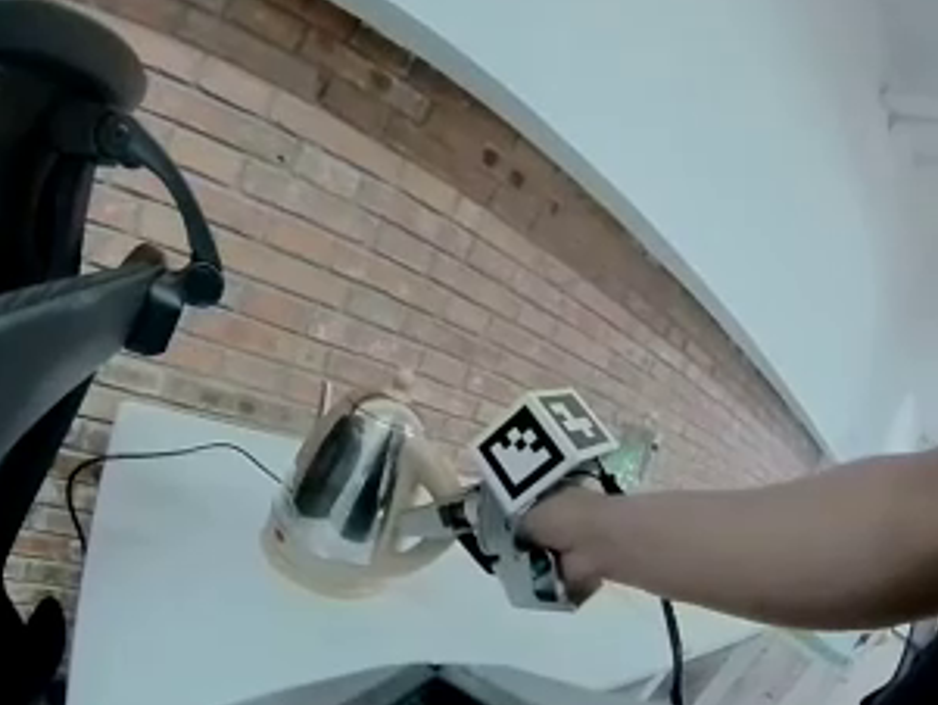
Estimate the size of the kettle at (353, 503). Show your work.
Real span: about 17.6 cm
Endpoints: (309, 434), (400, 576)
Apparent span = sqrt((400 - 309)^2 + (576 - 434)^2) = 169 px
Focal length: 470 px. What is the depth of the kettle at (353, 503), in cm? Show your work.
Depth = focal length * real span / apparent span = 470 * 17.6 / 169 = 48.9 cm
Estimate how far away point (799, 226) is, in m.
1.217
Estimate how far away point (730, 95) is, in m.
0.878
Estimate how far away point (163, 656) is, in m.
0.308
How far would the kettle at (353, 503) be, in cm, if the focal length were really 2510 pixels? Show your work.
Depth = focal length * real span / apparent span = 2510 * 17.6 / 169 = 261.4 cm
